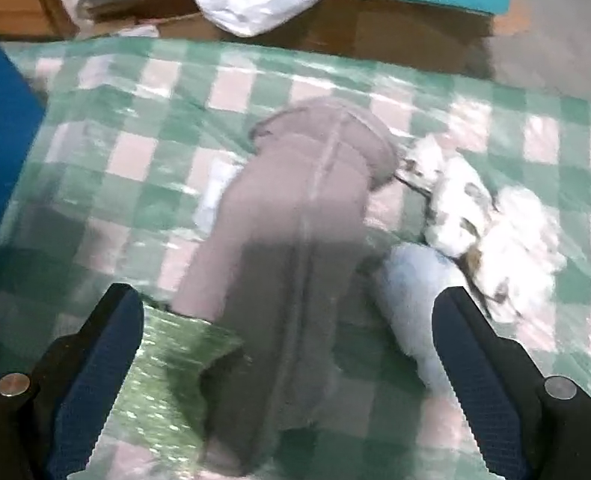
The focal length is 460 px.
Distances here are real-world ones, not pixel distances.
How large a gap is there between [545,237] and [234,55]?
10.56 inches

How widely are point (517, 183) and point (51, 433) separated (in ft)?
1.045

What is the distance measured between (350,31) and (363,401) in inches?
16.48

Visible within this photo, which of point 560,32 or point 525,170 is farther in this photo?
point 560,32

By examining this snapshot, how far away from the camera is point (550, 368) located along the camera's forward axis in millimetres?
266

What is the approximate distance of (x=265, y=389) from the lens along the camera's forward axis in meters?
0.204

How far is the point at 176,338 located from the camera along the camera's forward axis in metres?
0.222

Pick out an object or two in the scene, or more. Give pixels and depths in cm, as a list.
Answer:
- grey garment (299, 245): 23.5 cm

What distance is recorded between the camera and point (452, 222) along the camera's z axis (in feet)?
0.873

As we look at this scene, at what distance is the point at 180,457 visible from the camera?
0.646 ft

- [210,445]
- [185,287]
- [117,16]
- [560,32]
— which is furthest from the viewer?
[560,32]

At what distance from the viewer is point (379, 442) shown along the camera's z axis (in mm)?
256

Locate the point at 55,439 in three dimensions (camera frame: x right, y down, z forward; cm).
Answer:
(-4.0, 3.6, 6.6)

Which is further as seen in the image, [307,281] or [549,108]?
[549,108]

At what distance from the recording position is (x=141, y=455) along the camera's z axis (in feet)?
0.816

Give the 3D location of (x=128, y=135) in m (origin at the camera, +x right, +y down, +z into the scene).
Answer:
(-0.123, -0.075, 0.317)

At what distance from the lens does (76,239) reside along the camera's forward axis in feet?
0.951

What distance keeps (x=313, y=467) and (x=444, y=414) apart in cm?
8.5
